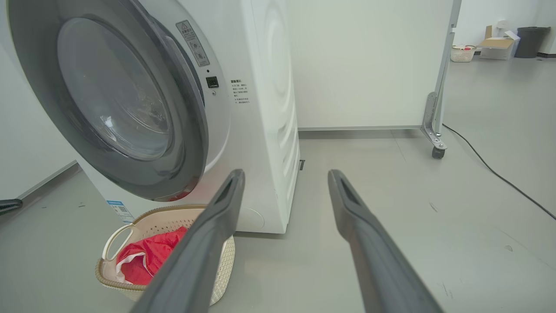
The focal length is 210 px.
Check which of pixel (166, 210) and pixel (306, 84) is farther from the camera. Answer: Pixel (306, 84).
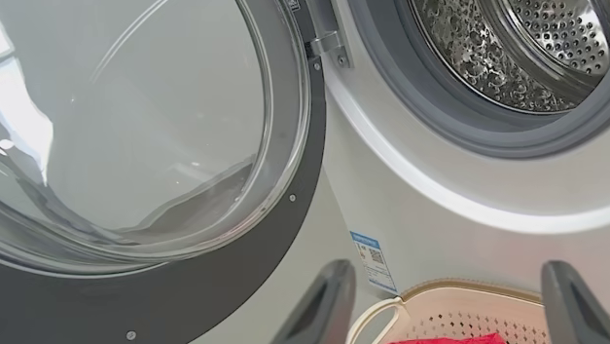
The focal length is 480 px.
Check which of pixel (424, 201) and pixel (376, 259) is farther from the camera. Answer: Pixel (376, 259).
